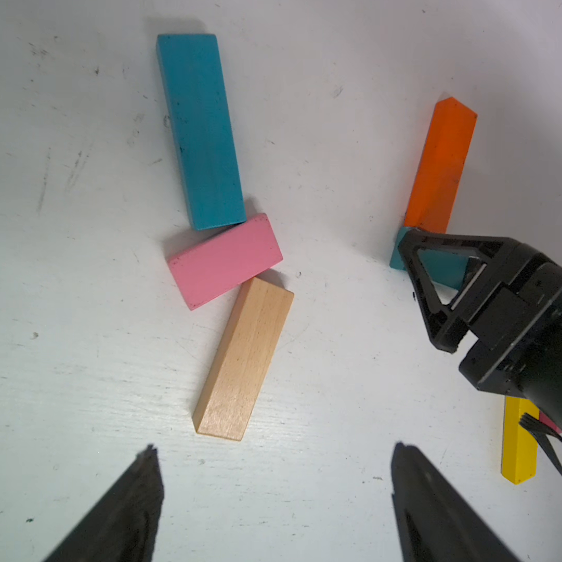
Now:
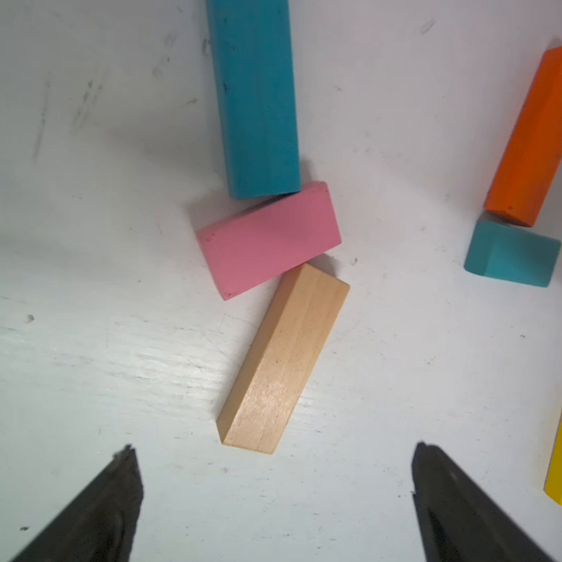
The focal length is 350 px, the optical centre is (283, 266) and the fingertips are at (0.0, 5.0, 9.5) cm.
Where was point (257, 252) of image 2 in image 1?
[215, 271]
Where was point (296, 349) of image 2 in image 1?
[253, 348]
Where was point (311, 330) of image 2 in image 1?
[265, 332]
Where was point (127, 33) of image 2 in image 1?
[106, 116]
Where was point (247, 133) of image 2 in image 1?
[201, 181]
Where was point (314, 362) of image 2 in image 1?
[270, 358]
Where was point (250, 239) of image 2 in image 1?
[209, 261]
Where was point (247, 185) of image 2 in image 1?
[203, 219]
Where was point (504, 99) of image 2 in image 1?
[407, 140]
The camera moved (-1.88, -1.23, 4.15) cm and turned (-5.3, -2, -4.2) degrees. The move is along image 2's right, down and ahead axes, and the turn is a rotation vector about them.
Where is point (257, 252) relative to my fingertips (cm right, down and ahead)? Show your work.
Match in image 1: (215, 271)
Lens distortion: small
Corrected for the turn = (215, 271) rotated by (5.3, 2, 4.2) degrees = (228, 234)
Disparity in x = 228 - 257 = -29 px
Pixels from centre = 228 - 283 = -55 px
Depth = (focal length * move right - pixels from centre * move ahead) / disparity = (350 * (-1.88) - (-55) * 4.15) / (-29) = (-658 - (-228.25)) / (-29) = -429.75 / (-29) = 14.8 cm
Right of the camera = (x - centre x) * depth / focal length = (257 - 283) * 14.8 / 350 = -1.1 cm
Down from the camera = (y - centre y) * depth / focal length = (252 - 266) * 14.8 / 350 = -0.6 cm
Offset = (right, down, depth) - fingertips = (-1.1, -0.6, 14.8) - (0.0, 5.0, 9.5) = (-1.1, -5.6, 5.3) cm
Between the fingers? no
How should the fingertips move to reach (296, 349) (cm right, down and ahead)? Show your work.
Match in image 1: (253, 348)
Lens distortion: small
Corrected for the turn = (253, 348) rotated by (5.3, 2, 4.2) degrees = (261, 312)
Disparity in y = 312 - 349 = -37 px
Pixels from centre = 312 - 266 = 46 px
Depth = (focal length * move down - pixels from centre * move ahead) / disparity = (350 * (-1.23) - 46 * 4.15) / (-37) = (-430.5 - 190.9) / (-37) = -621.4 / (-37) = 16.8 cm
Right of the camera ≈ 0.6 cm
Down from the camera ≈ 3.7 cm
Offset = (right, down, depth) - fingertips = (0.6, 3.7, 16.8) - (0.0, 5.0, 9.5) = (0.6, -1.3, 7.3) cm
Between the fingers? no
